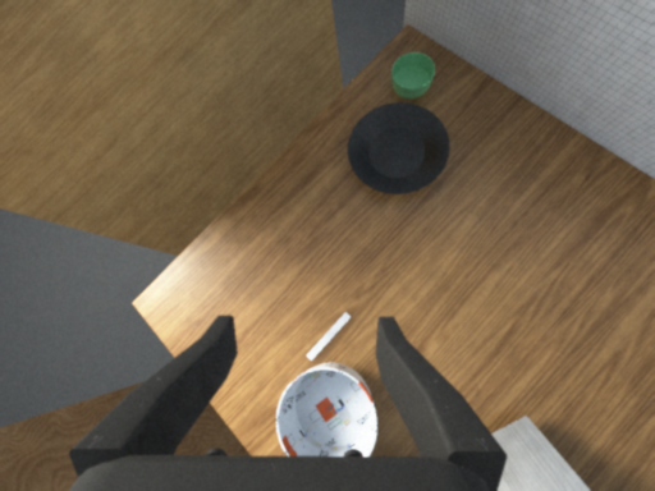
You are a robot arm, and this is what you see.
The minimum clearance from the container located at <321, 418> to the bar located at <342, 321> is 0.4 inches.
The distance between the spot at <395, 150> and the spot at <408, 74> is 5.8 inches.
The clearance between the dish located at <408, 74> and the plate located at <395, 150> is 0.8 inches.
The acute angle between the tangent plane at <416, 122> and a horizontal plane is 28°.
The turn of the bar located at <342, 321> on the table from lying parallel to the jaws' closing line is 47°.
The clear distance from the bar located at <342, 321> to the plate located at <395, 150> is 7.8 inches.
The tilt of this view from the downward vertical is 14°.
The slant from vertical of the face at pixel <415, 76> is 90°.
